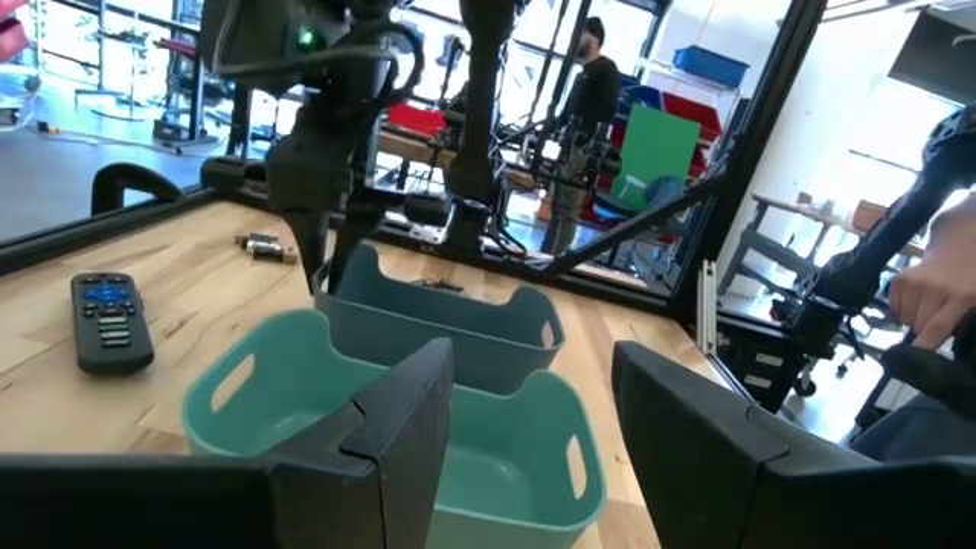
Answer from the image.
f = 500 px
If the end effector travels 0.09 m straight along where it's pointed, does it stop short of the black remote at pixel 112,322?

Yes

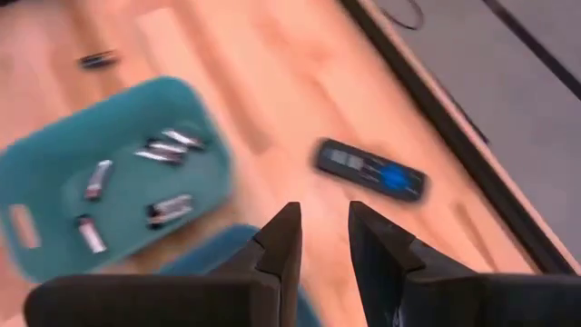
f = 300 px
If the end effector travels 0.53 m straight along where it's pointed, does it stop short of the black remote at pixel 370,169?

No

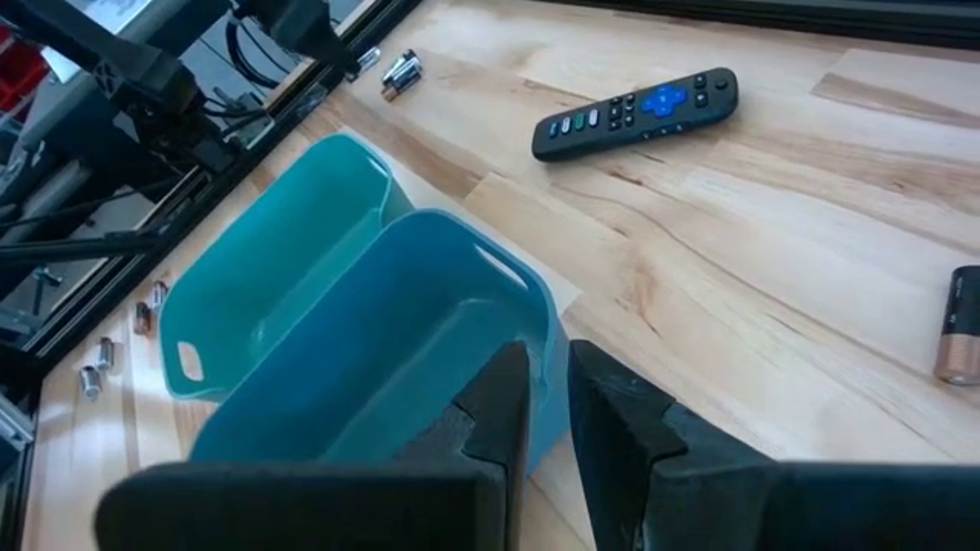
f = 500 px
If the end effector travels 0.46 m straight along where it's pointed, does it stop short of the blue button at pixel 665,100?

No

